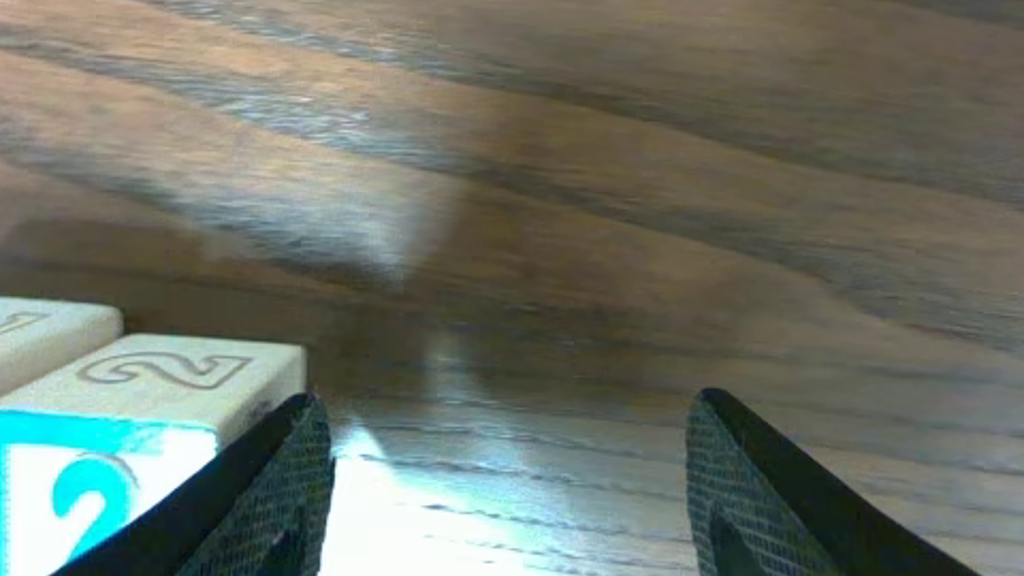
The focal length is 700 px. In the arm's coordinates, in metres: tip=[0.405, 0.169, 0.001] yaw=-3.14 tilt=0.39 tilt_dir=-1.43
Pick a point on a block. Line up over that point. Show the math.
Block: pixel (101, 434)
Spot straight below the gripper: (502, 415)
Offset right in the picture ≈ -0.045 m
Offset up in the picture ≈ 0.007 m (as if seen from straight overhead; perspective puts the point's pixel below the landing spot)
Picture right, in the arm's axes = (cos(yaw), sin(yaw)) = (cos(-3.14), sin(-3.14)) = (-1.000, -0.002)
Picture up, in the arm's axes = (-sin(yaw), cos(yaw)) = (0.002, -1.000)
Move = offset right × picture right + offset up × picture up = -0.045 × (-1.000, -0.002) + 0.007 × (0.002, -1.000) = (0.045, -0.007) m
Goal = tip + move = (0.405, 0.169) + (0.045, -0.007) = (0.450, 0.162) m
Distance to move = √(0.045² + (-0.007)²) = 0.046 m
Lined up before moving (within 0.02 m)? 0.046 ≥ 0.02, so no
